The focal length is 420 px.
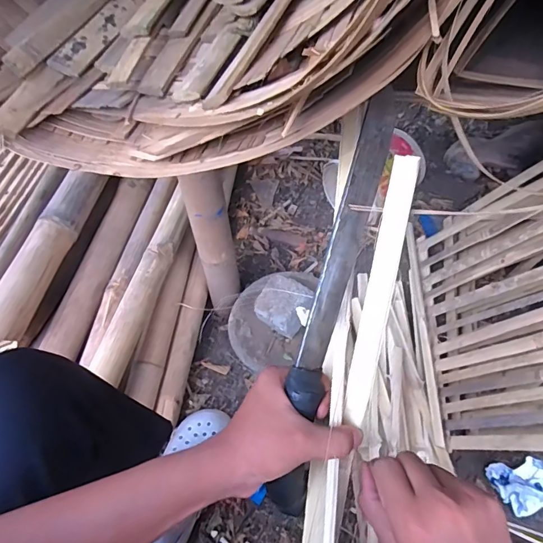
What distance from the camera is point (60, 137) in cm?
38.7

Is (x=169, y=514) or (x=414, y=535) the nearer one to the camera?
(x=414, y=535)

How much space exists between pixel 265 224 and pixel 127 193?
0.357 metres

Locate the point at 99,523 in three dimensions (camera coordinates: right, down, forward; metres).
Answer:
(-0.123, 0.179, 0.298)

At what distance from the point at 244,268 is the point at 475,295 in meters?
0.525

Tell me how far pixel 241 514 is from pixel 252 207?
0.733 meters

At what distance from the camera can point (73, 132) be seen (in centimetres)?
38.8

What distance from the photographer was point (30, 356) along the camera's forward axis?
41.1 cm

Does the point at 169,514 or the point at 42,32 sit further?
the point at 42,32

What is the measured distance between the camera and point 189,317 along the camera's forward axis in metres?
0.934

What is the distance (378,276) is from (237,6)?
0.276 meters

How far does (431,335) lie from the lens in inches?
34.35

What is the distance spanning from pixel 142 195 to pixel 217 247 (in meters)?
0.317

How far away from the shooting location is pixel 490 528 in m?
0.272

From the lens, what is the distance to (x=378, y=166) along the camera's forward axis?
364 millimetres

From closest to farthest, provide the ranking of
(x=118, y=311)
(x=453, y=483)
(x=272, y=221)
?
(x=453, y=483) → (x=118, y=311) → (x=272, y=221)

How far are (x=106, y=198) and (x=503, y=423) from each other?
2.989ft

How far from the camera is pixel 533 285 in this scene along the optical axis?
715 millimetres

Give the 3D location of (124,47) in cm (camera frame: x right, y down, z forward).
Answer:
(-13.7, -20.8, 38.9)

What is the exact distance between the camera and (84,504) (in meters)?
0.302

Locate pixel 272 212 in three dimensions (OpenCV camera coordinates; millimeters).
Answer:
(4, -162, 1140)

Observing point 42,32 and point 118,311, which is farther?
point 118,311

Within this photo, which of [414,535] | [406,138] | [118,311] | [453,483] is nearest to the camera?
[414,535]
